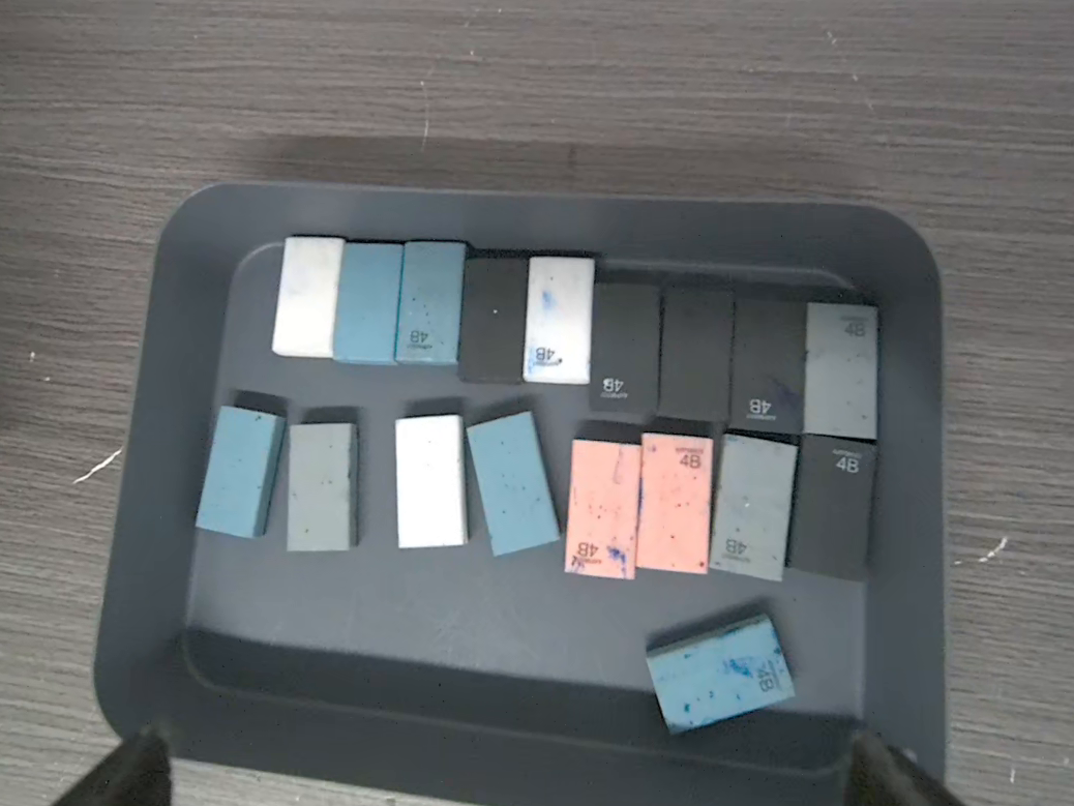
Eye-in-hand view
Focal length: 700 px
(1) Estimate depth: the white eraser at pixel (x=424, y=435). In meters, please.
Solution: 0.26
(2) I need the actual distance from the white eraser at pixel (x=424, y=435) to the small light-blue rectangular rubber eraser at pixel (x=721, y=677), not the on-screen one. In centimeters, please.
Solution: 13
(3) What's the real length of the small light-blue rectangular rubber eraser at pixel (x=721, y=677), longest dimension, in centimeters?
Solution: 4
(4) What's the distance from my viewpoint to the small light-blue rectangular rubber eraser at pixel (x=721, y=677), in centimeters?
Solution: 24
